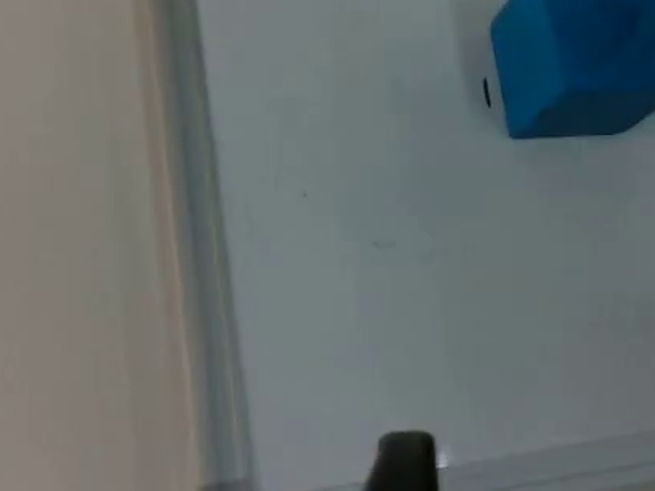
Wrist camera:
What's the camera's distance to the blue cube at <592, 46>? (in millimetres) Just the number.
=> 324
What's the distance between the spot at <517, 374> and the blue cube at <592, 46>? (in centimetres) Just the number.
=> 11.5
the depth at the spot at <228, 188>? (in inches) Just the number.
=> 13.3
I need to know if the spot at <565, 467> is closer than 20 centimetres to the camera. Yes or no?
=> no
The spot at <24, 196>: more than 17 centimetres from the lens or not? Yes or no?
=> yes
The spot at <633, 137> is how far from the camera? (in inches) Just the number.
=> 14.8
